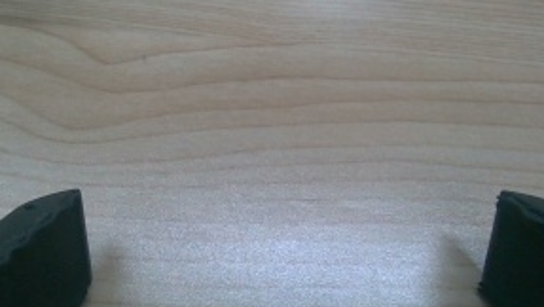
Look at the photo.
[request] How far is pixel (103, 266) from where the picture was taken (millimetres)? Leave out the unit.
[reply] 96
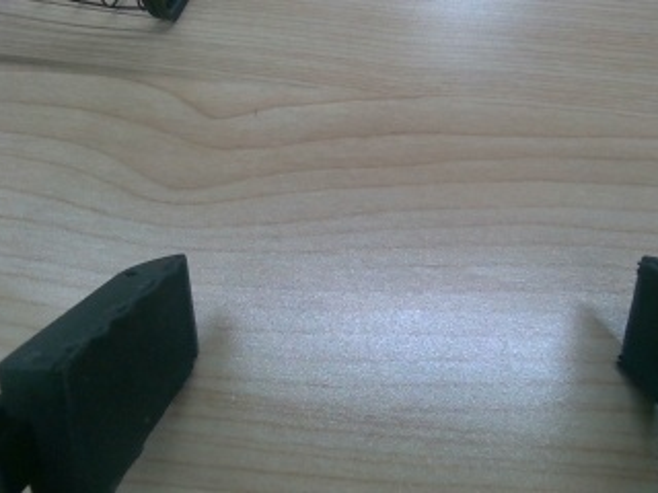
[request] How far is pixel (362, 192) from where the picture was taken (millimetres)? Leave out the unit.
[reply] 117
